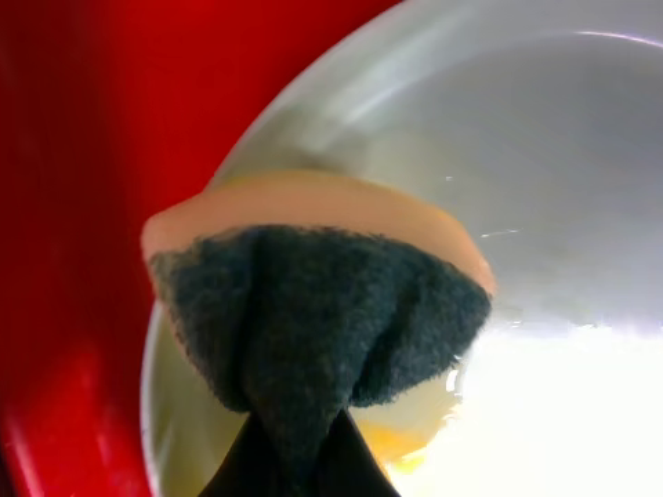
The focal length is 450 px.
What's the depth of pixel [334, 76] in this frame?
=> 86 mm
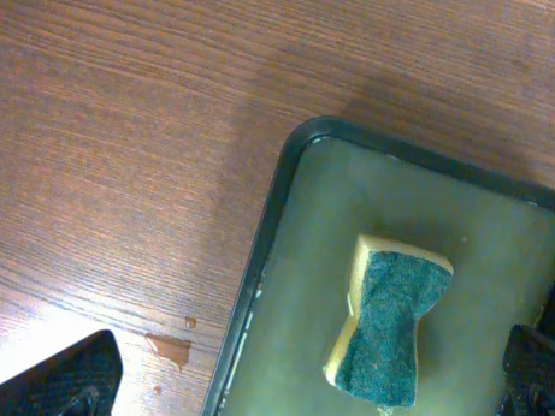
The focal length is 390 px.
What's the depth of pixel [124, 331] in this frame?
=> 271 mm
